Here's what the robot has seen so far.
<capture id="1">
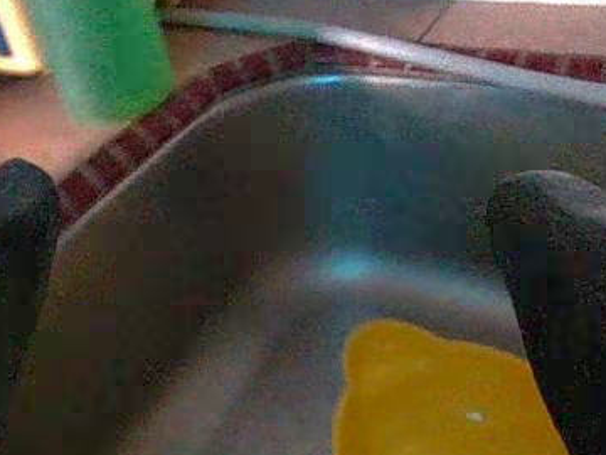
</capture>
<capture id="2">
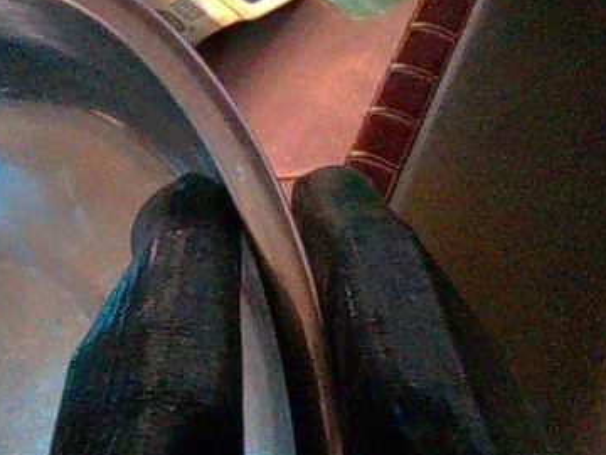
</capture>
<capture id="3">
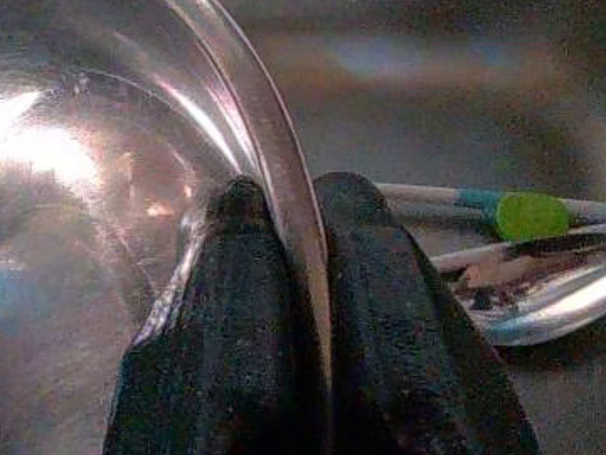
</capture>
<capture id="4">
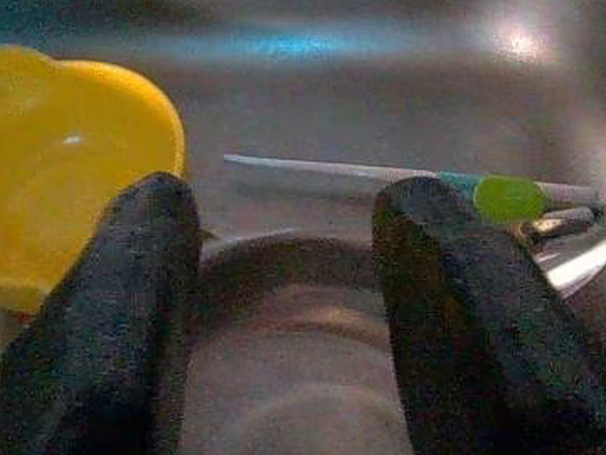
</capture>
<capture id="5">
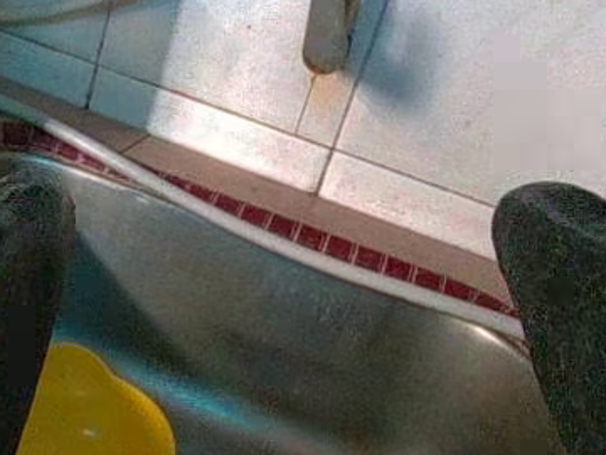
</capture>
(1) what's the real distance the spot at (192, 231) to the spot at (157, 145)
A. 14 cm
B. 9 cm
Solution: B.
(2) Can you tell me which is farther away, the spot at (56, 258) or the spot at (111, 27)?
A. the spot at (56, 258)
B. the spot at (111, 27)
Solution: B.
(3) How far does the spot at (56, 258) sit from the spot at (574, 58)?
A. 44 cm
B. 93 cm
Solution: A.
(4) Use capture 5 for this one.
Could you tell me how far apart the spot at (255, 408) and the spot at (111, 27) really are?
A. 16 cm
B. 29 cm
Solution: B.
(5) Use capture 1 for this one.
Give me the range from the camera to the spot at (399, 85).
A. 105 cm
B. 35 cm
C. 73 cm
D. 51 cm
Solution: B.
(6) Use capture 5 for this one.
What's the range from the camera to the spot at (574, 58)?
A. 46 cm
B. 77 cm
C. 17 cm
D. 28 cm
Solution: A.
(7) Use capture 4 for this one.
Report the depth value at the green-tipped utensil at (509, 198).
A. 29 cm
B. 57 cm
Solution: A.
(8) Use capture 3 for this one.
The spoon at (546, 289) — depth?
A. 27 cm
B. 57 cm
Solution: A.
